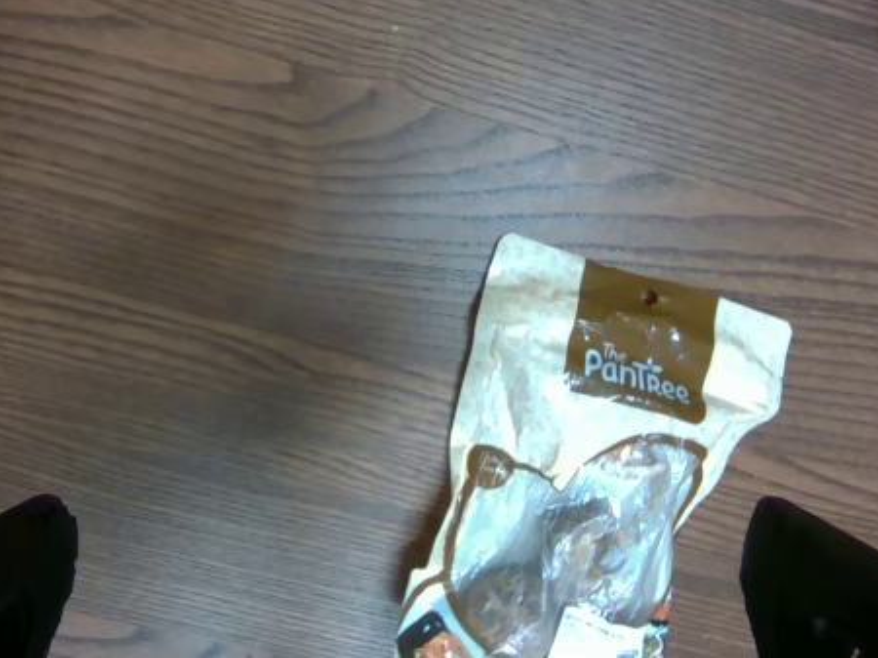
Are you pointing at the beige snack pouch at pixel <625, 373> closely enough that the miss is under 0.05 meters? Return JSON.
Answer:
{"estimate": false}
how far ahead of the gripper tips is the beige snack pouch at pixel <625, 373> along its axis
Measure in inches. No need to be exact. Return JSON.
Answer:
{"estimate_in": 7}
